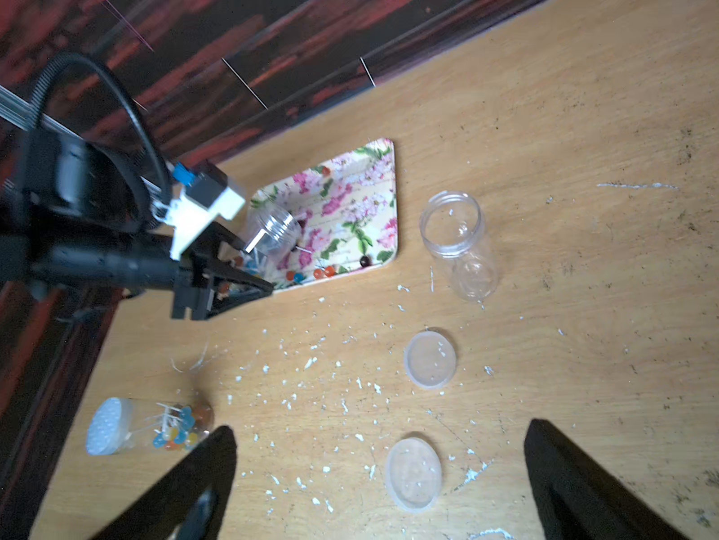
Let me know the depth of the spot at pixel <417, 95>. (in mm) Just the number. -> 492
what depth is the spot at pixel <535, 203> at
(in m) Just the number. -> 0.329
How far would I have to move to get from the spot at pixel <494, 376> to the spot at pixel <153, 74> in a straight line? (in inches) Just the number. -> 29.3
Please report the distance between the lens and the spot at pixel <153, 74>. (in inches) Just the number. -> 23.2
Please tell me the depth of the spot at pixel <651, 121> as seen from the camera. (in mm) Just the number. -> 300
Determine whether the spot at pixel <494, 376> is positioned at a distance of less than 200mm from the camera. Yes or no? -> no
